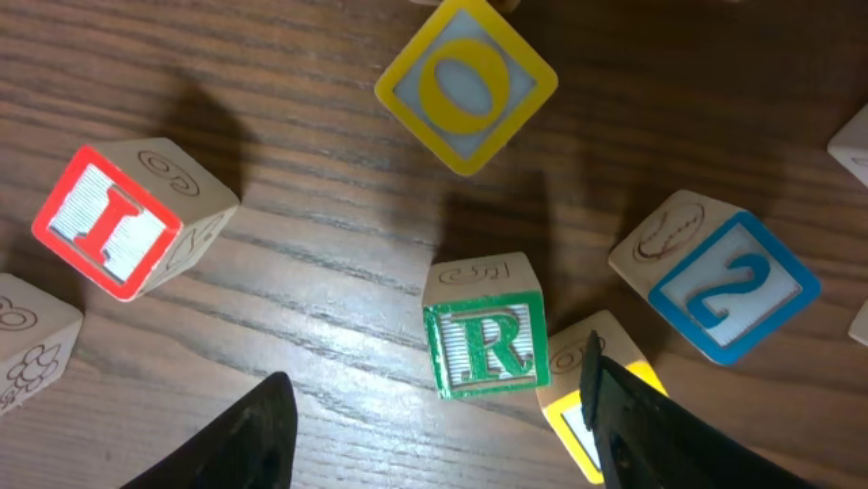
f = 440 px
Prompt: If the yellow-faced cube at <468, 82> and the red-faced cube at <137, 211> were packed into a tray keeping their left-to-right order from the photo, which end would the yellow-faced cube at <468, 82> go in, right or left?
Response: right

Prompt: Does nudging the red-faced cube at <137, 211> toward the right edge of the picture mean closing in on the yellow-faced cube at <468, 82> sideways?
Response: yes

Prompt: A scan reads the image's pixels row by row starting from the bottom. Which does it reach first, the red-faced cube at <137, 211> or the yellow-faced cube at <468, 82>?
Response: the red-faced cube

